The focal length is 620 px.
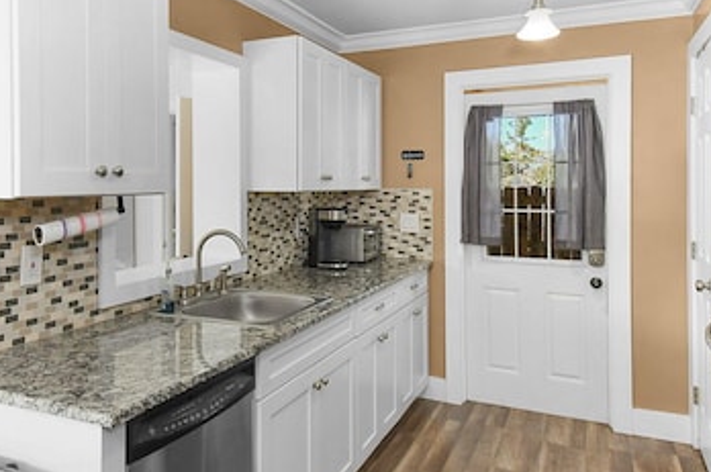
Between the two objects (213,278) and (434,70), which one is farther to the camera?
(434,70)

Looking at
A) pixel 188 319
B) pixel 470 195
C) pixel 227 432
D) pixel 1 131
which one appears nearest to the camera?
pixel 1 131

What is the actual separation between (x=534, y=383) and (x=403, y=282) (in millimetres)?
1191

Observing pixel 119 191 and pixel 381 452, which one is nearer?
pixel 119 191

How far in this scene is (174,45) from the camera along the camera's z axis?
249 centimetres

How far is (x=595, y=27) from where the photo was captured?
3755 mm

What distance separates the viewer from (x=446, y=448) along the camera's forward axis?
3.49 meters

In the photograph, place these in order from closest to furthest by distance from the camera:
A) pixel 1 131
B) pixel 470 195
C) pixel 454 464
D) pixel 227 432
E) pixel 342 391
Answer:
pixel 1 131 → pixel 227 432 → pixel 342 391 → pixel 454 464 → pixel 470 195

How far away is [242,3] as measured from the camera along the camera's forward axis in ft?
9.97

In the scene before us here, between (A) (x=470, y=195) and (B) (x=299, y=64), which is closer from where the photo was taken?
(B) (x=299, y=64)

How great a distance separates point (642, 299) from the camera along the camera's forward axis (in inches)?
148

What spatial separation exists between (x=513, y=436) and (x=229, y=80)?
255cm

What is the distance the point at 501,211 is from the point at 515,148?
42 cm

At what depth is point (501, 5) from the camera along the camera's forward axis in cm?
357

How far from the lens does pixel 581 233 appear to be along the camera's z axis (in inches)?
154

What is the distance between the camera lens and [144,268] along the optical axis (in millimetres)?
2437

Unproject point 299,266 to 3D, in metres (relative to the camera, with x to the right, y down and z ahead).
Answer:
(-0.36, 0.18, 3.74)

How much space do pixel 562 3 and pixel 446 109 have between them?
35.7 inches

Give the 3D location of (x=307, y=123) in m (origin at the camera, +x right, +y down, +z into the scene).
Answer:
(-0.26, -0.59, 3.18)

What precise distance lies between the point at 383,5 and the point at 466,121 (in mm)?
1011

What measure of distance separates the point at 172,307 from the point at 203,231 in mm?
639

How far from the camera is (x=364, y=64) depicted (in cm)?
428

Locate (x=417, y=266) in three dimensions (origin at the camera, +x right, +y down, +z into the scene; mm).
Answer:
(369, 185, 3952)
